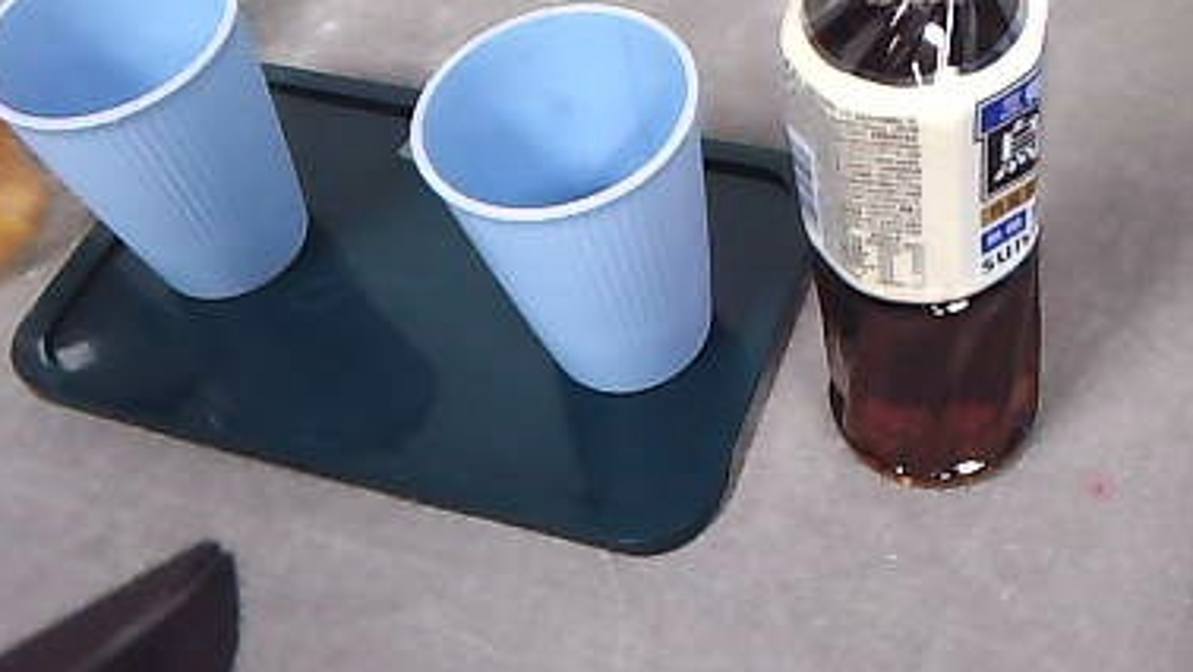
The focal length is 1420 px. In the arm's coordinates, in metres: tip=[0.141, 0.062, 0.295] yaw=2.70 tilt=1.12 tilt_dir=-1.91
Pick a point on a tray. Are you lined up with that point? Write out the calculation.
Tray: pixel (443, 405)
Where the gripper would land if it went straight down: below the image
Offset right in the image ≈ -0.142 m
Offset up in the image ≈ 0.214 m
Image right, in the arm's axes = (cos(yaw), sin(yaw)) = (cos(2.70), sin(2.70)) = (-0.904, 0.427)
Image up, in the arm's axes = (-sin(yaw), cos(yaw)) = (-0.427, -0.904)
Move = offset right * image right + offset up * image up = -0.142 * (-0.904, 0.427) + 0.214 * (-0.427, -0.904) = (0.037, -0.254) m
New position = tip + move = (0.141, 0.062) + (0.037, -0.254) = (0.178, -0.192) m
Length of the move = sqrt(0.037^2 + (-0.254)^2) = 0.257 m
Lined up (within 0.02 m)? 0.257 >= 0.02, so no
